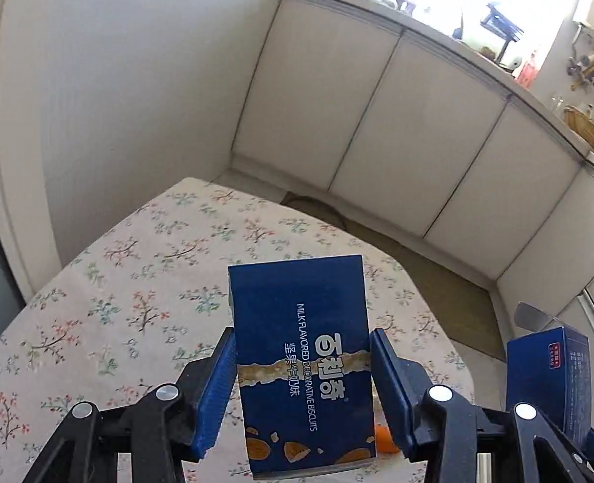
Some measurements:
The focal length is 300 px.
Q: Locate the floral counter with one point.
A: x=111, y=334
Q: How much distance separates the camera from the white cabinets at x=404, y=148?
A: 0.94 m
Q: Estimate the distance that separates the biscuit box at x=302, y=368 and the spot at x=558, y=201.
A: 1.24 m
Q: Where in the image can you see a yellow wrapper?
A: No yellow wrapper in view
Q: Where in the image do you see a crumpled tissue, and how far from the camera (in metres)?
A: Not found
